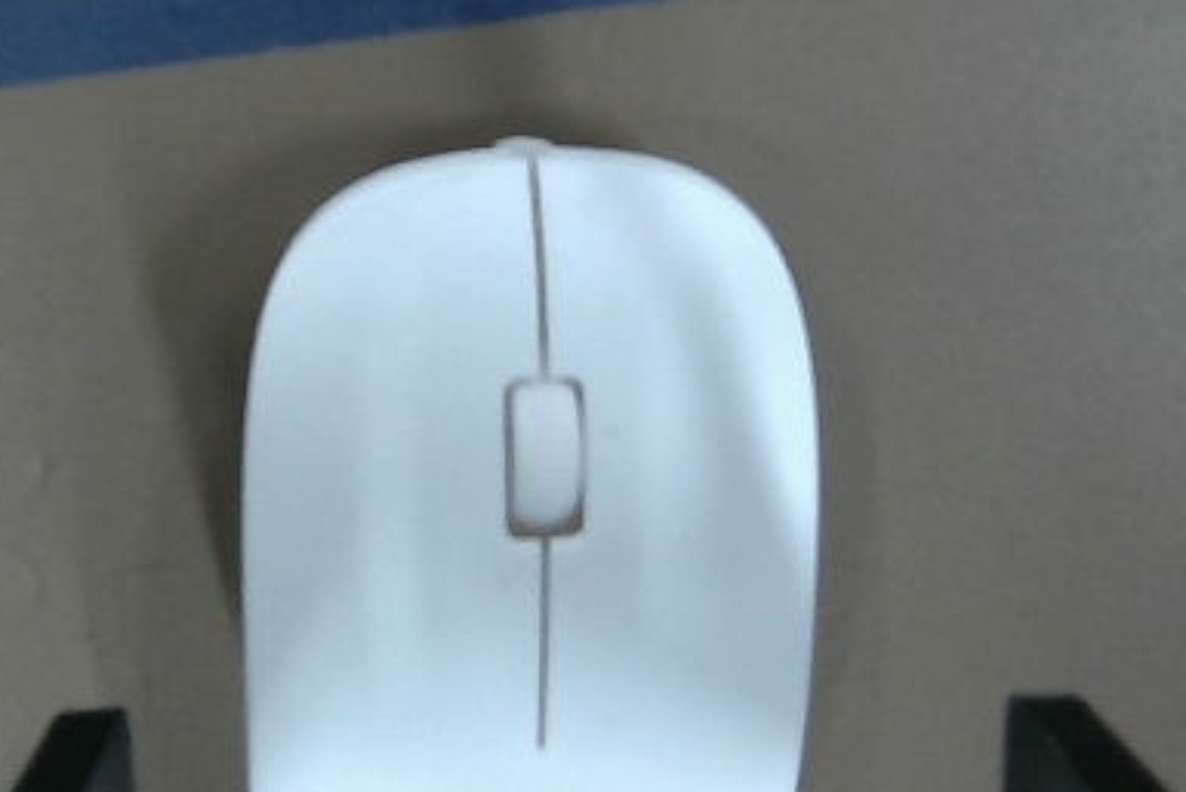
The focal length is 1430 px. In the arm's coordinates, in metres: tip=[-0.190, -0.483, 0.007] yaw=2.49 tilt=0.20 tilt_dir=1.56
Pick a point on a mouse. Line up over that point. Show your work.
Mouse: at (531, 432)
Spot straight below the gripper: (558, 734)
Offset right in the picture ~ -0.005 m
Offset up in the picture ~ 0.043 m
Picture right, in the arm's axes = (cos(yaw), sin(yaw)) = (cos(2.49), sin(2.49)) = (-0.795, 0.606)
Picture up, in the arm's axes = (-sin(yaw), cos(yaw)) = (-0.606, -0.795)
Move = offset right * picture right + offset up * picture up = -0.005 * (-0.795, 0.606) + 0.043 * (-0.606, -0.795) = (-0.022, -0.037) m
New position = tip + move = (-0.190, -0.483) + (-0.022, -0.037) = (-0.212, -0.520) m
Length of the move = sqrt((-0.022)**2 + (-0.037)**2) = 0.043 m
Lined up already (within 0.02 m)? 0.043 >= 0.02, so no
